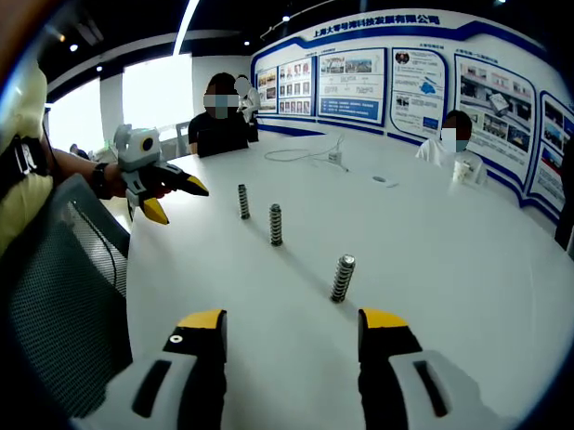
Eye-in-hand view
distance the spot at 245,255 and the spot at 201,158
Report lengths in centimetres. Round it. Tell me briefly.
Measured point to point, the spot at 245,255 and the spot at 201,158 are 63cm apart.
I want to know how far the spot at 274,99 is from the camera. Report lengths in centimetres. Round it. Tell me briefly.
From the lens, the spot at 274,99 is about 357cm away.
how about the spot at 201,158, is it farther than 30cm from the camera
Yes.
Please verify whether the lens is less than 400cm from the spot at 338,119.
Yes.
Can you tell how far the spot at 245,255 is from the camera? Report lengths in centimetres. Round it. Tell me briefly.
Relative to the camera, the spot at 245,255 sits at a depth of 25cm.
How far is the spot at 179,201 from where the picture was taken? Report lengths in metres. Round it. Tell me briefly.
The estimated depth of the spot at 179,201 from the camera is 0.39m.
